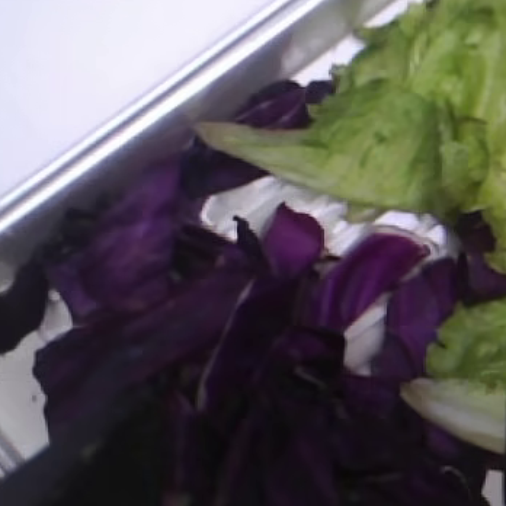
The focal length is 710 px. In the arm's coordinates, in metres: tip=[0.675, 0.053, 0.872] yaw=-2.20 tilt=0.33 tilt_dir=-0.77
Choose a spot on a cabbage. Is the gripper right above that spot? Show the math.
Cabbage: at (287, 435)
Going straight down, the gripper lands at: (322, 374)
Error right in the picture ≈ -0.009 m
Error up in the picture ≈ -0.014 m
Picture right, in the arm's axes = (cos(yaw), sin(yaw)) = (cos(-2.20), sin(-2.20)) = (-0.589, -0.808)
Picture up, in the arm's axes = (-sin(yaw), cos(yaw)) = (0.808, -0.589)
Move = error right · picture right + error up · picture up = -0.009 · (-0.589, -0.808) + (-0.014) · (0.808, -0.589) = (-0.006, 0.016) m
Goal = tip + move = (0.675, 0.053) + (-0.006, 0.016) = (0.669, 0.069) m
Distance to move = √((-0.006)² + 0.016²) = 0.017 m
Lined up (within 0.02 m)? 0.017 < 0.02, so yes
